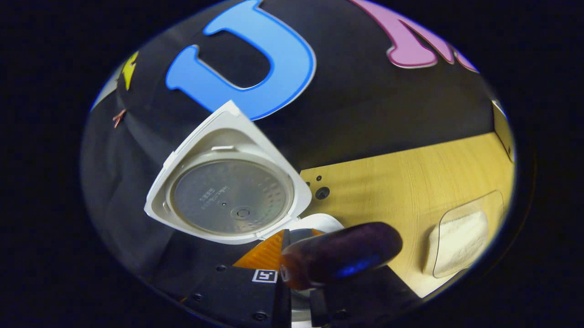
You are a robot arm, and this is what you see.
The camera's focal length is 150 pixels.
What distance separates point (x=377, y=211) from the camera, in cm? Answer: 33.8 cm.
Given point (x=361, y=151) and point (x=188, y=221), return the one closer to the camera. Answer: Point (x=188, y=221).
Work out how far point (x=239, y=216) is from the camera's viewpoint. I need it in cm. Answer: 18.8 cm.
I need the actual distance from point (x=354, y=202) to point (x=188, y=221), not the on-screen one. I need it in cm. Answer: 41.6 cm.
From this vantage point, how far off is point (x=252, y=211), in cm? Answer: 19.0 cm.
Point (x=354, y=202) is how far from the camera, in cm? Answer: 40.5 cm.
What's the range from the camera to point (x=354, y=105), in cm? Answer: 25.3 cm.
